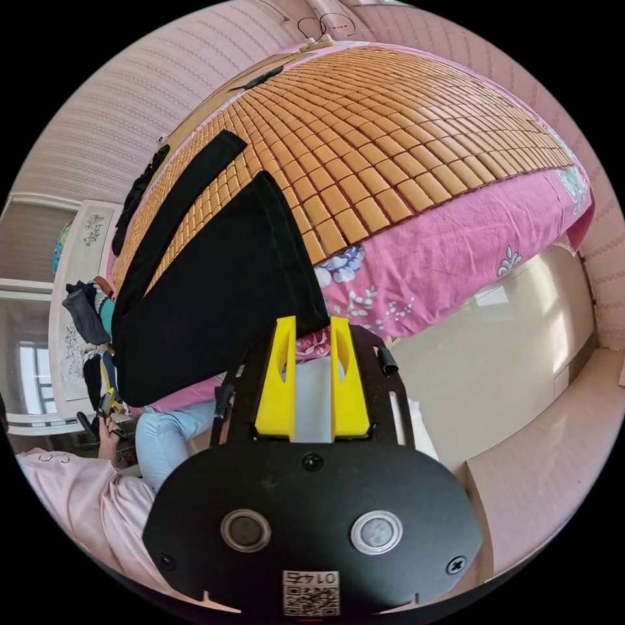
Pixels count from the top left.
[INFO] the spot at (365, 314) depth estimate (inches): 6.7
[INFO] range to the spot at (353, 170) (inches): 6.2
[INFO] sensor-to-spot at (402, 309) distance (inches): 6.4
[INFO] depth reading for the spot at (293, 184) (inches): 7.3
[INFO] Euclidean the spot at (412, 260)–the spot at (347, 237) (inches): 2.5
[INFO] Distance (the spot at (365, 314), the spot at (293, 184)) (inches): 6.9
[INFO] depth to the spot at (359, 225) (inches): 6.1
